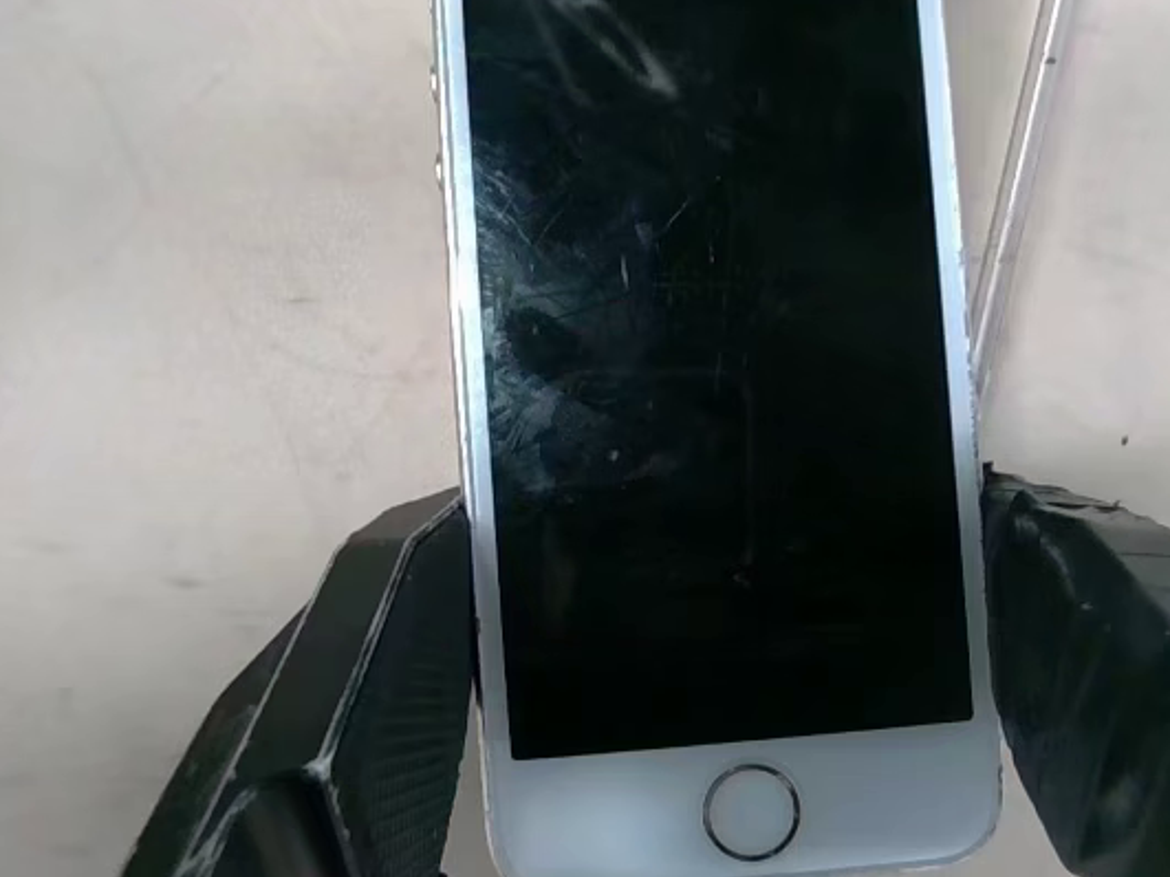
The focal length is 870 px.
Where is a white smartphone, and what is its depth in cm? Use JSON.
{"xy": [708, 285], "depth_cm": 8.9}
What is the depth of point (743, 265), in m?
0.09
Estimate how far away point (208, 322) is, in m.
0.10
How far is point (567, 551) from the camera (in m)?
0.09
